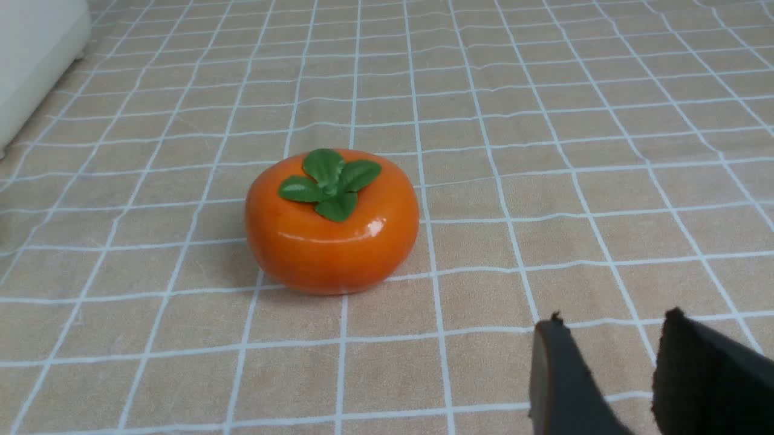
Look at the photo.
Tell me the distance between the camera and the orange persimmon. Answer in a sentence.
The camera depth at the orange persimmon is 25.3 cm.
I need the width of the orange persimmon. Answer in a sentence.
The physical width of the orange persimmon comes out to 8.6 cm.
